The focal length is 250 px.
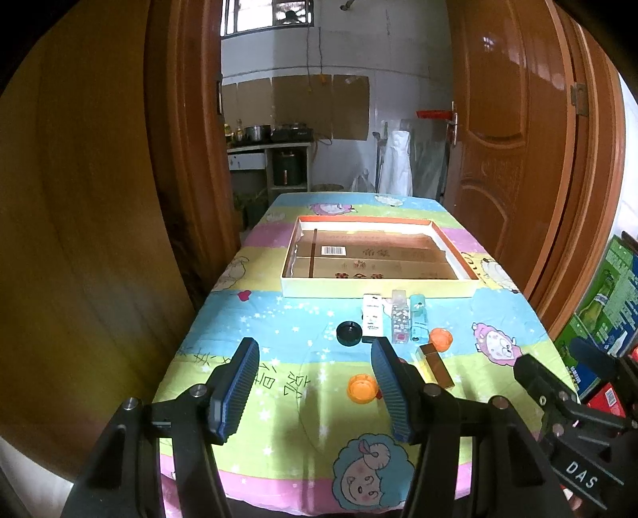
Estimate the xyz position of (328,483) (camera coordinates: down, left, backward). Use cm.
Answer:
(16.7, -1.0, -14.8)

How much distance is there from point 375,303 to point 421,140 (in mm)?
2198

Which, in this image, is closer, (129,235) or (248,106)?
(129,235)

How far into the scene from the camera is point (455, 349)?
0.254 m

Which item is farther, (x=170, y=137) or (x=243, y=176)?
(x=243, y=176)

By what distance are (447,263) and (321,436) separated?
0.362 metres

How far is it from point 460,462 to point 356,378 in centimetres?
14.1

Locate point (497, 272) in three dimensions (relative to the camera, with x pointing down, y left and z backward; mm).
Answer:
(-11, -358, -386)

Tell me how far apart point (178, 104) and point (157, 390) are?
358 millimetres

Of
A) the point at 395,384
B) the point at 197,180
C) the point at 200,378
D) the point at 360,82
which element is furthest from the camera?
the point at 360,82

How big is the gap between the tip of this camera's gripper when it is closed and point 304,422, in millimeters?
118

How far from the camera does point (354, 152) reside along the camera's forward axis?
205.7 centimetres

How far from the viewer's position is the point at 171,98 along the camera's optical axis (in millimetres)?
215

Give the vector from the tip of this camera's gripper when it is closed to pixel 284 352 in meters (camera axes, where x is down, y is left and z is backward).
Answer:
(0.048, 0.035, -0.134)

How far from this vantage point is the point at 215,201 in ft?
1.224

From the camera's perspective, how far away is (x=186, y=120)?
248 mm

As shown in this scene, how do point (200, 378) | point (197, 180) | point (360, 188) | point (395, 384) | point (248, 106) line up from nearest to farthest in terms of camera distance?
point (395, 384) → point (200, 378) → point (197, 180) → point (360, 188) → point (248, 106)

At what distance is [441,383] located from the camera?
0.205m

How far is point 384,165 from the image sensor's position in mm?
1564

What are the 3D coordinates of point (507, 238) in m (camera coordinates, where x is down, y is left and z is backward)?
(-0.138, -0.665, -0.655)

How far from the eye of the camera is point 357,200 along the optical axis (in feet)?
2.311

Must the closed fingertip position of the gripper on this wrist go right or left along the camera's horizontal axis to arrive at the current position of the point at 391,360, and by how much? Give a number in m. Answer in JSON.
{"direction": "right", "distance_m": 0.032}

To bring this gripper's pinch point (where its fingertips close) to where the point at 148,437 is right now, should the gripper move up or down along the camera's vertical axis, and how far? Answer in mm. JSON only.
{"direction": "down", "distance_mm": 20}

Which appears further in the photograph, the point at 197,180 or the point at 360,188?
the point at 360,188

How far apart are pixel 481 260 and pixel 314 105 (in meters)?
2.106

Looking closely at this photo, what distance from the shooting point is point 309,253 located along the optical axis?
0.421 meters

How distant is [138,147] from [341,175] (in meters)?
2.205
